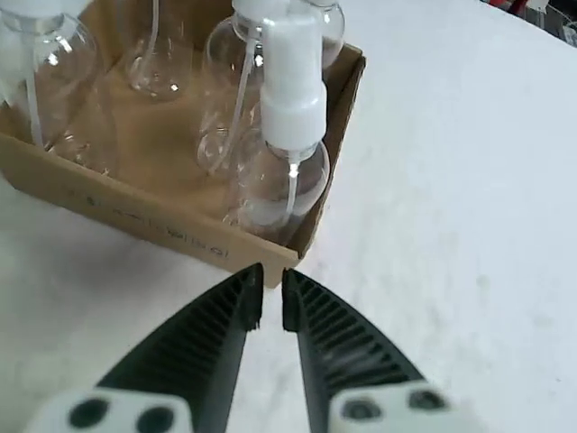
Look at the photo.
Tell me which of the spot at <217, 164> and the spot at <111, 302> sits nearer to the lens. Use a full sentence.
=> Of the spot at <217, 164> and the spot at <111, 302>, the one in front from the camera's view is the spot at <111, 302>.
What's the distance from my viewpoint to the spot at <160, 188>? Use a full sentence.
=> The estimated depth of the spot at <160, 188> from the camera is 24.7 cm.
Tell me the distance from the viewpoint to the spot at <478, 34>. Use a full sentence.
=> Along the camera's viewing axis, the spot at <478, 34> is 40.6 cm out.
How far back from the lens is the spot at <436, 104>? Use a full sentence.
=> Seen from the camera, the spot at <436, 104> lies at a depth of 35.1 cm.
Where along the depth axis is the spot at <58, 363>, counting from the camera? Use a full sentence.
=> Along the camera's viewing axis, the spot at <58, 363> is 20.1 cm out.
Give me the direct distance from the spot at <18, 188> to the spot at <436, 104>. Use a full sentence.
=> The real-world distance between the spot at <18, 188> and the spot at <436, 104> is approximately 31.3 cm.
